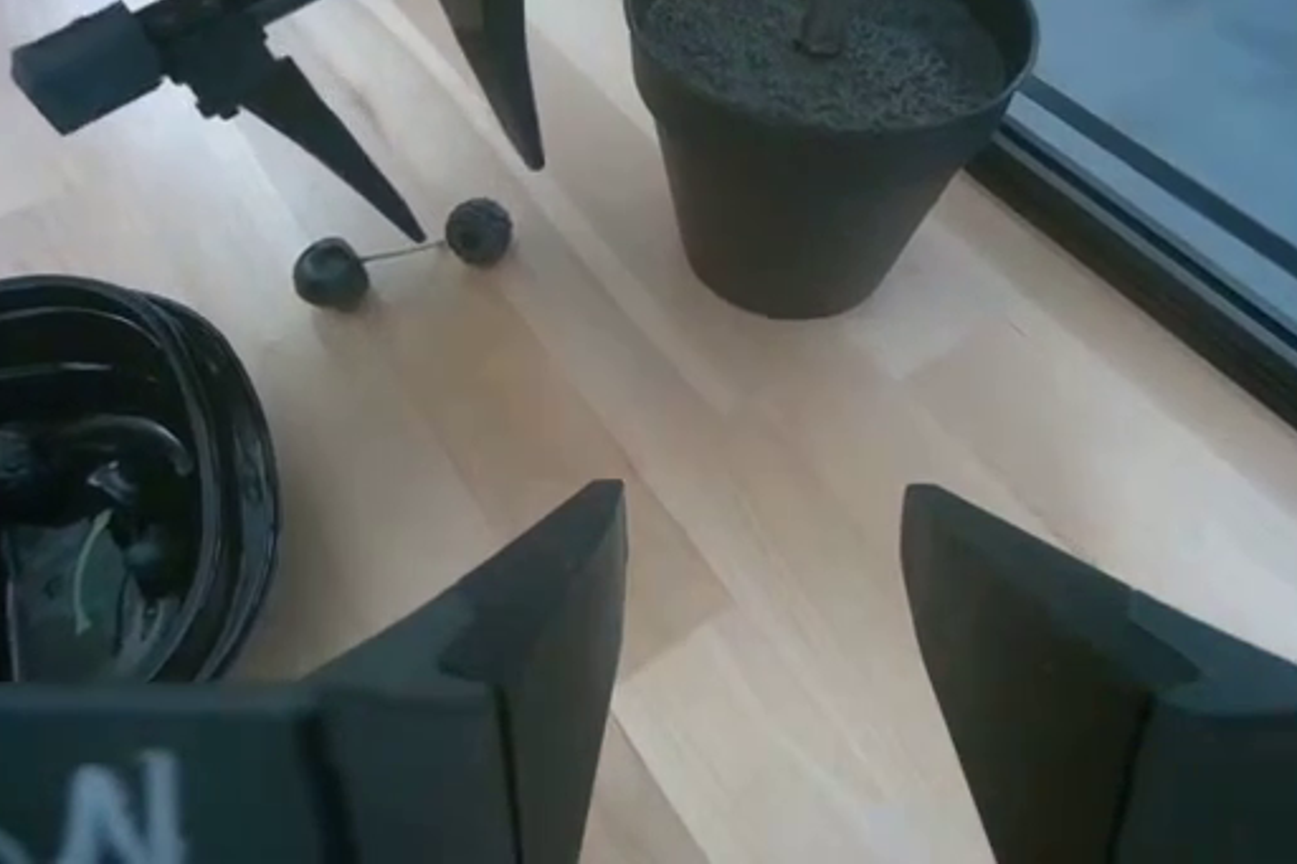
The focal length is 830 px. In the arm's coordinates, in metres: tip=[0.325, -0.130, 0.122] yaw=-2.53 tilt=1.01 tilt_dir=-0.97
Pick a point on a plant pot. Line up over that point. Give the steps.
Plant pot: at (801, 196)
Going straight down, the gripper lands at: (720, 788)
Offset right in the picture ≈ 0.023 m
Offset up in the picture ≈ 0.143 m
Picture right, in the arm's axes = (cos(yaw), sin(yaw)) = (cos(-2.53), sin(-2.53)) = (-0.819, -0.574)
Picture up, in the arm's axes = (-sin(yaw), cos(yaw)) = (0.574, -0.819)
Move = offset right · picture right + offset up · picture up = 0.023 · (-0.819, -0.574) + 0.143 · (0.574, -0.819) = (0.063, -0.130) m
Goal = tip + move = (0.325, -0.130) + (0.063, -0.130) = (0.388, -0.260) m
Length of the move = √(0.063² + (-0.130)²) = 0.144 m
Lined up before the move (within 0.02 m)? 0.144 ≥ 0.02, so no
